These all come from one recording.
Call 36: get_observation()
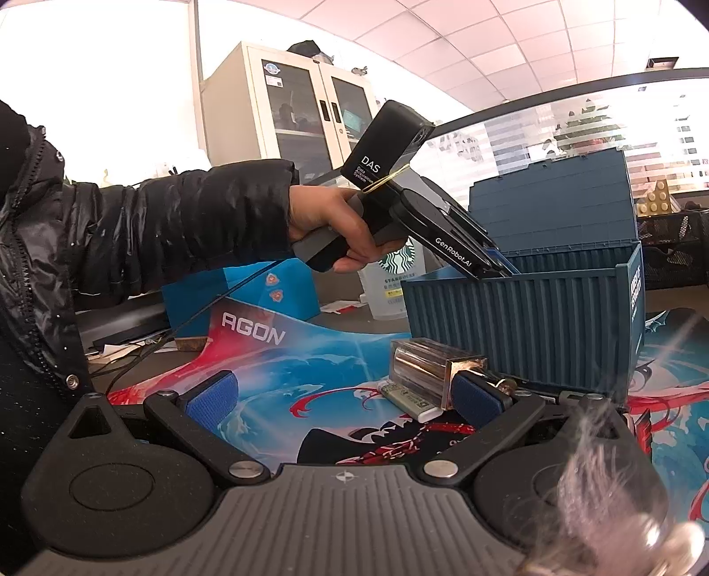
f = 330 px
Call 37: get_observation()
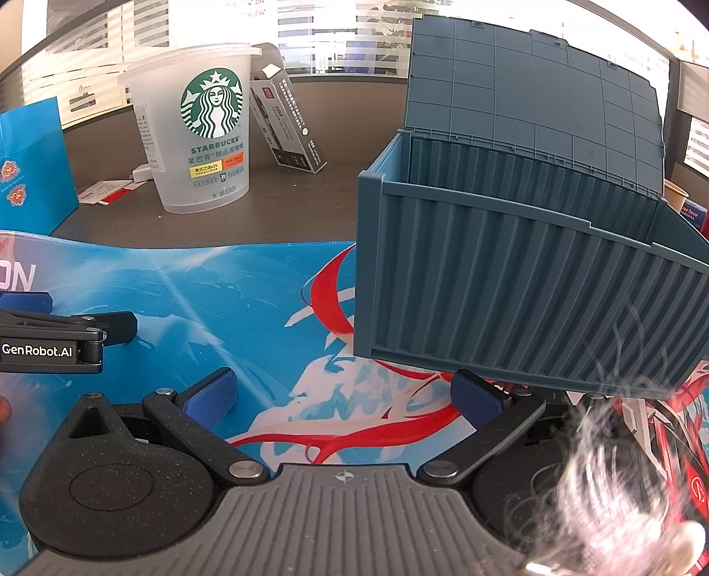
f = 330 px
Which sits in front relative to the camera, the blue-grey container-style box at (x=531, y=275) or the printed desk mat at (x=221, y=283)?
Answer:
The nearer one is the blue-grey container-style box.
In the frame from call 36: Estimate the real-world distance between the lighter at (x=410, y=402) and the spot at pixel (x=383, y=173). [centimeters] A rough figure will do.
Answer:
It's about 18 centimeters.
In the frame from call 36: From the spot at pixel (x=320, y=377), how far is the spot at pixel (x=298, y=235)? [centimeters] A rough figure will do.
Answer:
Just about 17 centimeters.
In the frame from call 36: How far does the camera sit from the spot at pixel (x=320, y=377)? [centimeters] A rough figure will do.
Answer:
About 38 centimeters.
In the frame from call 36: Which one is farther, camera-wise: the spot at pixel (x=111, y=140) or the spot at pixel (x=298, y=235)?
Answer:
The spot at pixel (x=111, y=140), I'd say.
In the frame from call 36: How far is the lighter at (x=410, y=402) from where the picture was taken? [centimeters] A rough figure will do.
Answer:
Its depth is about 25 centimeters.
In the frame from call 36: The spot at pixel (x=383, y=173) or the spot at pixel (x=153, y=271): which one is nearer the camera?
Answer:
The spot at pixel (x=383, y=173) is the nearer one.
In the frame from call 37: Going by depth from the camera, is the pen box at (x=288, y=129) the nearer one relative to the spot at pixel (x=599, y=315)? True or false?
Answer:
false
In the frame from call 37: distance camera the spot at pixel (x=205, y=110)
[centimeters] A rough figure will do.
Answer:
The spot at pixel (x=205, y=110) sits about 27 centimeters away.
